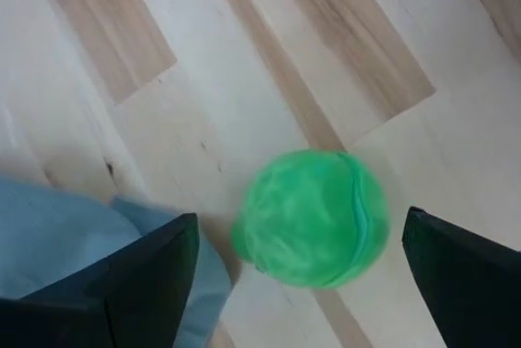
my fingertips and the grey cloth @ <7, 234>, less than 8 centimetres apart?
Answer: No
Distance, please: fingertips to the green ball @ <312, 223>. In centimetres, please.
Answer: Around 0.4 centimetres
